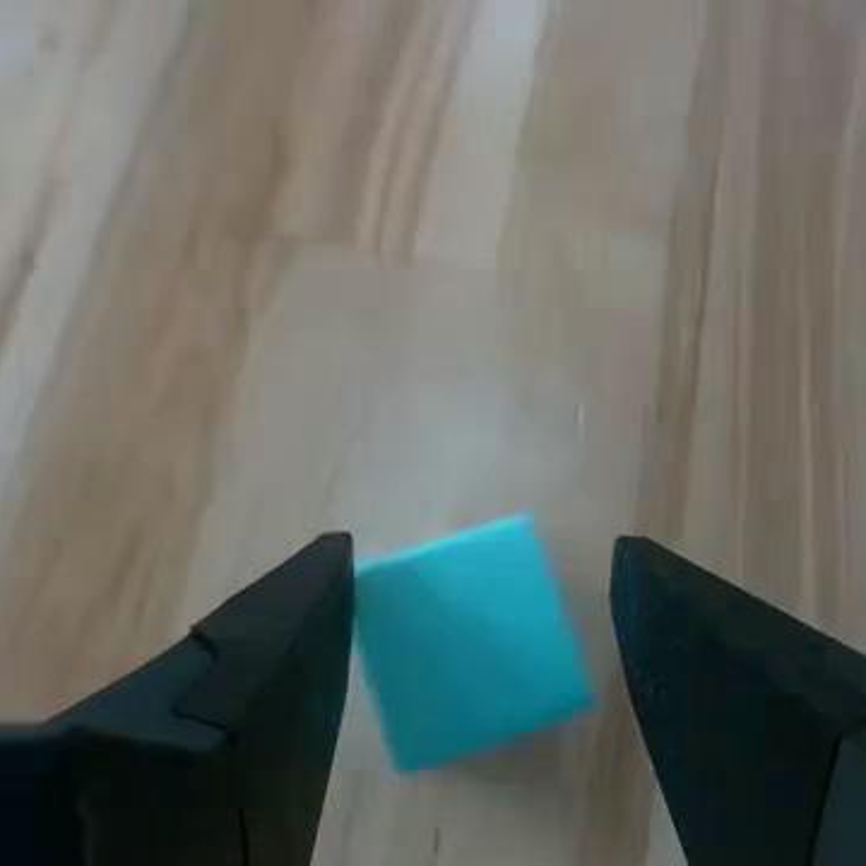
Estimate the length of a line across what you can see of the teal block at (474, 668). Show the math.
True size ≈ 3.0 cm
Endpoints: (430, 540), (502, 747)
Size in pixels = √((502 − 430)² + (747 − 540)²) = 219 px
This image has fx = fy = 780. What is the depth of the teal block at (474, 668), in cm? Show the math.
Distance from the camera = focal length × true size ÷ size in pixels = 780 × 3.0 ÷ 219 = 10.7 cm
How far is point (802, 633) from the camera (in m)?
0.078
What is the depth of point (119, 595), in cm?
13.7
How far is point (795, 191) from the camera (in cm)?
16.9
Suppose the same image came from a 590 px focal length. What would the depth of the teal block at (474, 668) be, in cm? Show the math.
Distance from the camera = focal length × true size ÷ size in pixels = 590 × 3.0 ÷ 219 = 8.1 cm
